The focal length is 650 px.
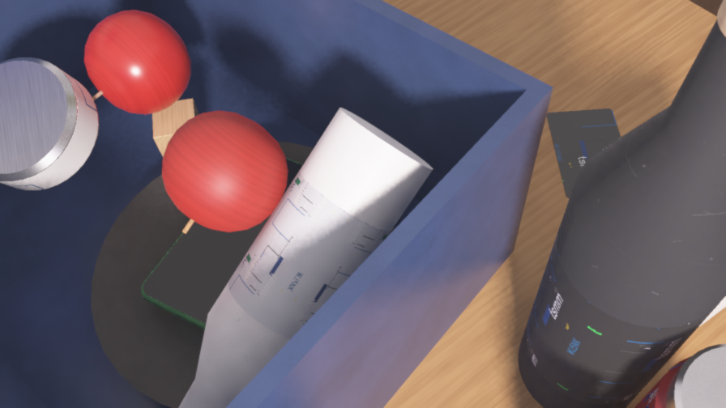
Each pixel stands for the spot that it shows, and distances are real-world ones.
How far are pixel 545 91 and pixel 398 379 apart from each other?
19.7 cm

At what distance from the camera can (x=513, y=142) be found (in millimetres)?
331

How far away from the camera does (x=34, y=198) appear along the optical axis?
53.0 cm

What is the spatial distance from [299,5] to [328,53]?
3.7cm

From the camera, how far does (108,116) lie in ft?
1.884

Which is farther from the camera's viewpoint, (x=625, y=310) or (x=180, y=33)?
(x=180, y=33)

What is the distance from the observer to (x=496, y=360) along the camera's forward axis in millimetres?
431

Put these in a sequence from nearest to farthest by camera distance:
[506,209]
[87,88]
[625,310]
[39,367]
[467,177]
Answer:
[625,310]
[467,177]
[506,209]
[39,367]
[87,88]

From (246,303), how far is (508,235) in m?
0.185

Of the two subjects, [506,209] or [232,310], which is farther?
[506,209]

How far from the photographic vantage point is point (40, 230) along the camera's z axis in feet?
1.681

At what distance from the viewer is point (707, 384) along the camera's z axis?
0.267m

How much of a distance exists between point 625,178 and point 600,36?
387mm

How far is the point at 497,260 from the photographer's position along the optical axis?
0.451 m

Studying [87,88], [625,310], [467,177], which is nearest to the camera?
[625,310]

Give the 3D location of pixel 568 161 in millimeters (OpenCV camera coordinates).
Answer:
(162, -33, 515)

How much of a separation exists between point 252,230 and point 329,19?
0.154 m

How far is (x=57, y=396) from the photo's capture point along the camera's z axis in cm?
43.7

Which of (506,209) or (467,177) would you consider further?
(506,209)

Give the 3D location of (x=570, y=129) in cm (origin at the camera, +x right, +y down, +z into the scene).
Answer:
(16.9, -6.1, 53.2)

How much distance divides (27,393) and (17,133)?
16.6 cm

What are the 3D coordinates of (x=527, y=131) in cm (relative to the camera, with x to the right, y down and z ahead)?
(8.5, -3.8, 34.0)

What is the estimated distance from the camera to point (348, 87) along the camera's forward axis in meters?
0.457
